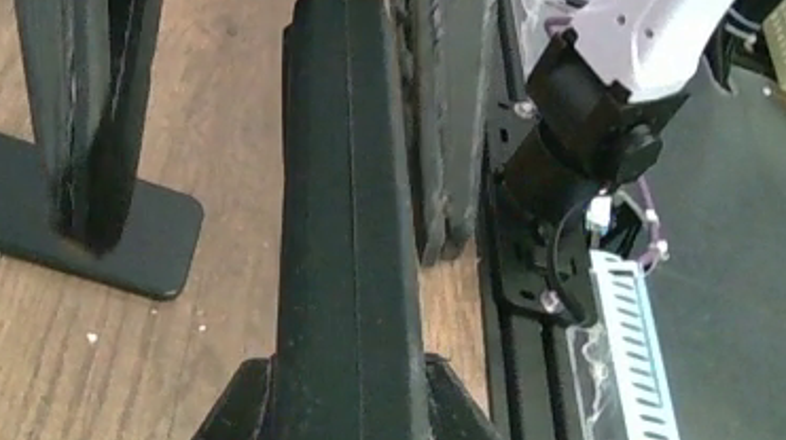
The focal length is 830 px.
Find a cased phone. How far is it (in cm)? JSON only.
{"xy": [350, 269], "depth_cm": 7.4}
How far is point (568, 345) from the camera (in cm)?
52.6
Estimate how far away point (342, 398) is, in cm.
6.6
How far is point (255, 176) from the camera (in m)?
0.54
